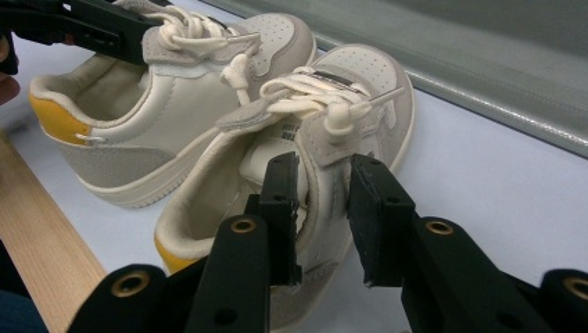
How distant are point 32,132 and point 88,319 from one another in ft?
0.770

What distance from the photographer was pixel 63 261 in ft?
0.527

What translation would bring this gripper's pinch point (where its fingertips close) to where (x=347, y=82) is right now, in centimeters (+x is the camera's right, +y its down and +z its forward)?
(1.7, -4.6, 3.0)

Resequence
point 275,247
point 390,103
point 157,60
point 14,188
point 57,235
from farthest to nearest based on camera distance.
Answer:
point 14,188, point 57,235, point 390,103, point 157,60, point 275,247

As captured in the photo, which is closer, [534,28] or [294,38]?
[294,38]

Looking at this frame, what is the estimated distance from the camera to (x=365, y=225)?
0.269 ft

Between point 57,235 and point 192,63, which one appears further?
point 57,235

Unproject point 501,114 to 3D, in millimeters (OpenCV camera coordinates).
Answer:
(117, -29, 169)

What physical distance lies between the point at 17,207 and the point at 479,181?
10.48 inches

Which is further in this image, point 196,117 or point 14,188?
point 14,188

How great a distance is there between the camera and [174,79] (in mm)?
131

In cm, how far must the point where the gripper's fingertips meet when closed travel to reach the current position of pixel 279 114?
3.0

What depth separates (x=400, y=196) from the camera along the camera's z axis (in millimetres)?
74

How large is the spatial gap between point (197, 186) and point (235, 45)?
0.290 feet

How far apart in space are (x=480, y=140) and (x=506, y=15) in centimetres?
11.7

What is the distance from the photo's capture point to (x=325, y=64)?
0.158m

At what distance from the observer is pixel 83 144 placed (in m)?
0.143

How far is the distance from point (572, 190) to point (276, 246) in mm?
156

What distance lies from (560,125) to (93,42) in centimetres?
23.8

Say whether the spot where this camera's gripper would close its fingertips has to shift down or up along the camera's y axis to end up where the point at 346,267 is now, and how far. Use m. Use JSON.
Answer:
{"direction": "down", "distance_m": 0.039}

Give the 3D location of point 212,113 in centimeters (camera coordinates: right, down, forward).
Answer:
(-4.1, -2.7, 15.3)

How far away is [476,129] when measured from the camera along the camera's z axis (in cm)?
17.1

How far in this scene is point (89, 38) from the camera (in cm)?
13.7

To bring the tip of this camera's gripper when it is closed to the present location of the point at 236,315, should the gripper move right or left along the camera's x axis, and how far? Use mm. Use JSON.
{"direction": "left", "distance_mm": 18}

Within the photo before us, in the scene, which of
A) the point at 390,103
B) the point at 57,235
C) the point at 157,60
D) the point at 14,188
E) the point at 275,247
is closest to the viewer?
the point at 275,247

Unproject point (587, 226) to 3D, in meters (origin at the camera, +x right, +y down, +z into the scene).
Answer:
(0.132, 0.027, 0.135)

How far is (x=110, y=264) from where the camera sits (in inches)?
6.13
